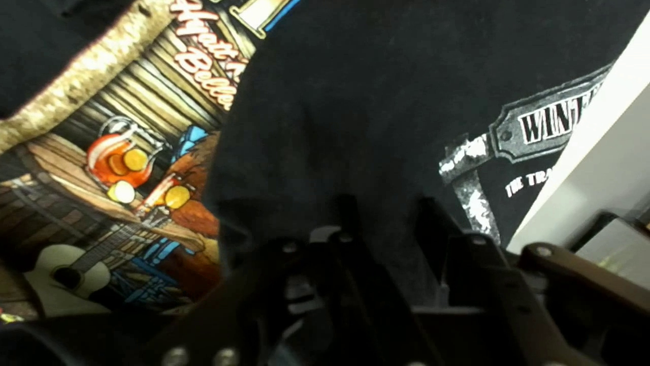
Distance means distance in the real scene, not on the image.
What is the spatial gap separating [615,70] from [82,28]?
275 millimetres

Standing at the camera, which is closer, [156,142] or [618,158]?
[156,142]

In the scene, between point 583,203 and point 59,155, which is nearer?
point 59,155

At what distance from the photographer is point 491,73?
0.167m

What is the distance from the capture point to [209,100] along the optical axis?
172mm

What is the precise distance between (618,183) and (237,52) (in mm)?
2306

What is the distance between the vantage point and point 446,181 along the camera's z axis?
0.178 m

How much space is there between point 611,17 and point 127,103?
209 millimetres

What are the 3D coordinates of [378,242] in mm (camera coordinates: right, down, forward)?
(24, 26, 166)

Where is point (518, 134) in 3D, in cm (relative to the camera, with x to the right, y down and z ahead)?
(9.4, -2.4, 18.1)

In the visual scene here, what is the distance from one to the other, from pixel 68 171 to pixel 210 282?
0.102 metres

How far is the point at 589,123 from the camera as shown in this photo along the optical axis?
23.9 centimetres

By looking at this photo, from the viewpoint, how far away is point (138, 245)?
0.204 meters

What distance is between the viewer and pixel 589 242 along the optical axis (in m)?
2.099

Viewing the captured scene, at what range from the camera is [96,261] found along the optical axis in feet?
0.672

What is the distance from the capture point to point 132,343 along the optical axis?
0.466 feet

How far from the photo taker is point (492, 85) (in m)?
0.170

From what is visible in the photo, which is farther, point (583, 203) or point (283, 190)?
point (583, 203)

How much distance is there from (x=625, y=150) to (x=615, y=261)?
63.4 cm

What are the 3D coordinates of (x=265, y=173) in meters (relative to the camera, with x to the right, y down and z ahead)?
(-0.025, -0.004, 0.157)

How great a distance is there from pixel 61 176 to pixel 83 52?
5.4 cm
